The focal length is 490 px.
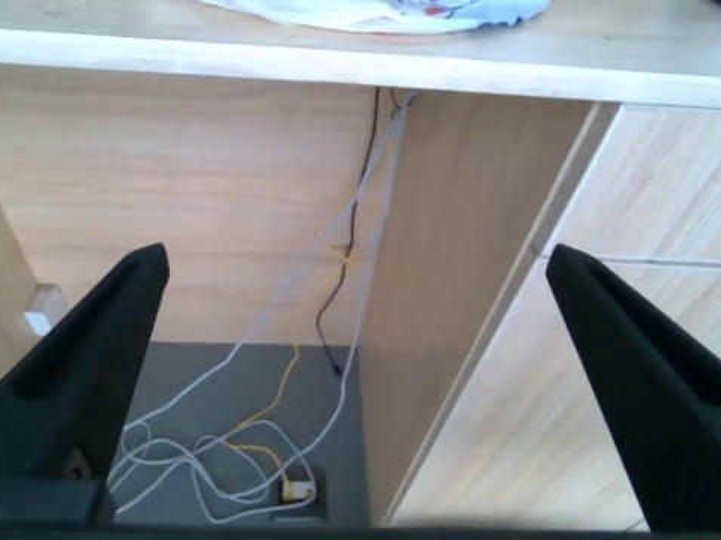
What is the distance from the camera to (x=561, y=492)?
788mm

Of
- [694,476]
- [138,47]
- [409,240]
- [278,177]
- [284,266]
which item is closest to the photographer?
[694,476]

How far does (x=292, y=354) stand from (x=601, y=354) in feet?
3.980

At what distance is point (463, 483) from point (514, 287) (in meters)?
0.427

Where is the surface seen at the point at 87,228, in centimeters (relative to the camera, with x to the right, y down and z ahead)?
(-55.6, -8.3, 100.8)

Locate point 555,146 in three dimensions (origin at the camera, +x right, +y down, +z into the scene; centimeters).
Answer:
(14.3, -9.0, 38.7)

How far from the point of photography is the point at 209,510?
1041mm

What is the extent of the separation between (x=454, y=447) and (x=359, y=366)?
629 millimetres

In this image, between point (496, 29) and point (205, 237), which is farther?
point (205, 237)

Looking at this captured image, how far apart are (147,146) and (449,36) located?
0.734 meters

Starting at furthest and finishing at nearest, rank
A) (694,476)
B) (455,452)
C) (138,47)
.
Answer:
(455,452) → (138,47) → (694,476)

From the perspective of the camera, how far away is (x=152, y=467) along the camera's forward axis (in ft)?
3.543

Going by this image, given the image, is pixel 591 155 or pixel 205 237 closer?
pixel 591 155

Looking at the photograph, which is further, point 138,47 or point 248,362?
point 248,362

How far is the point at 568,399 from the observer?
568mm

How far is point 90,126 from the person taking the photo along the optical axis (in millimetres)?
855

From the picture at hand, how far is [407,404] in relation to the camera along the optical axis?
31.30 inches

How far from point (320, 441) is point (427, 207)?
0.676 metres

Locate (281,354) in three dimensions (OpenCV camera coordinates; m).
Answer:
(-0.201, 0.220, 1.288)

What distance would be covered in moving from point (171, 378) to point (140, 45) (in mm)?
1091

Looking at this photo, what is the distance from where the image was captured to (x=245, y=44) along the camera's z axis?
0.263 m

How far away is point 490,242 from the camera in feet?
1.647

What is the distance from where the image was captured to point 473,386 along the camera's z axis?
1.790 feet
